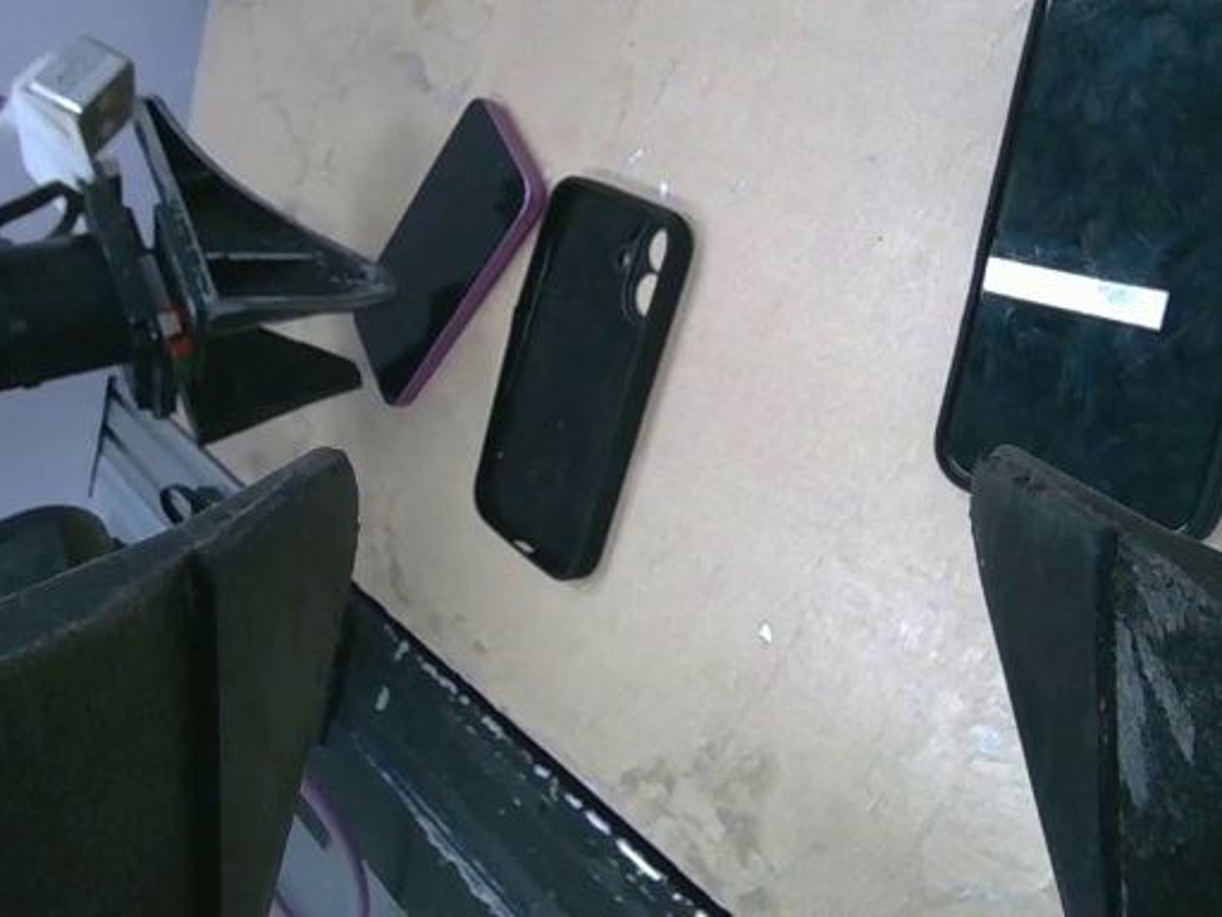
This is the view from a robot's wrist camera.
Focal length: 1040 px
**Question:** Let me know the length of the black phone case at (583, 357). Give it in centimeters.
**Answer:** 15.3

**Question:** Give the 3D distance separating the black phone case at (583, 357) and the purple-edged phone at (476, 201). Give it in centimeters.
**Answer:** 10.1

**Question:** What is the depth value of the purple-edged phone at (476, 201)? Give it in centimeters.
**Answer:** 46.3

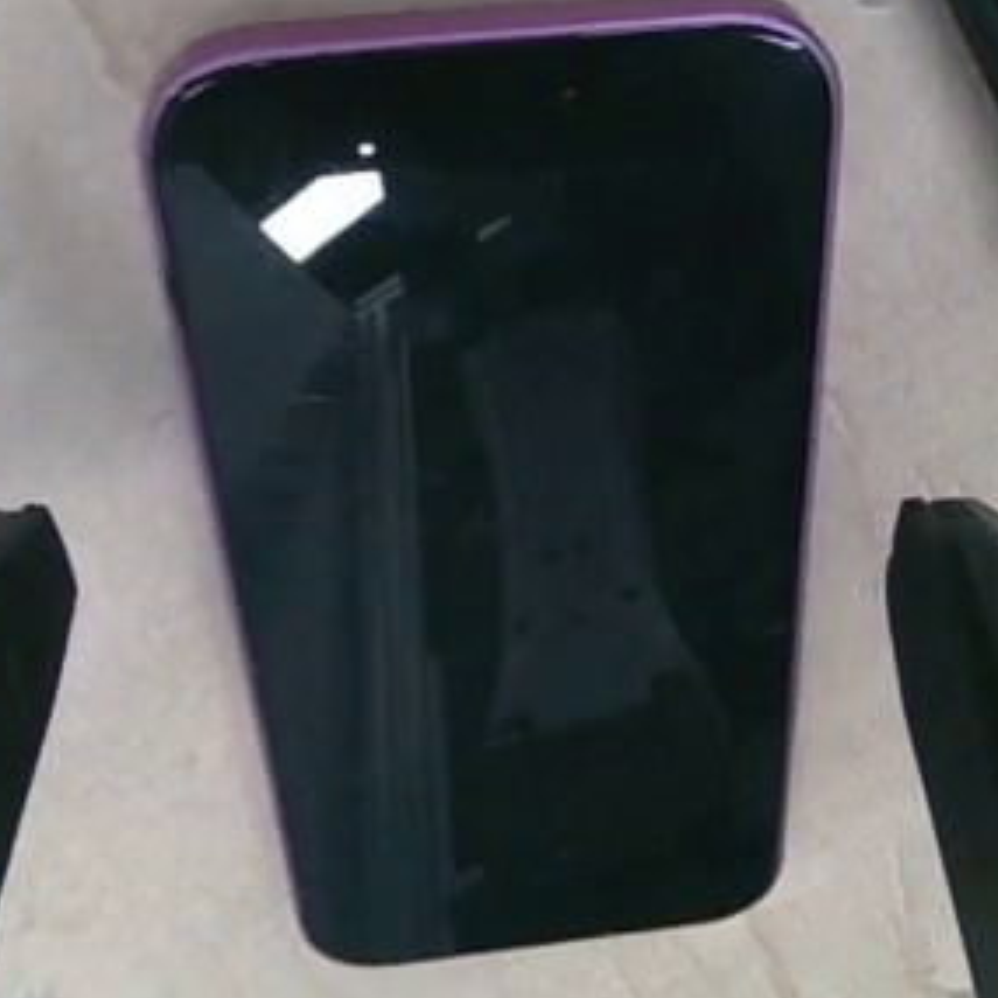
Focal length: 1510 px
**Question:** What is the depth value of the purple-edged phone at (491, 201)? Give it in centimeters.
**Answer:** 15.6

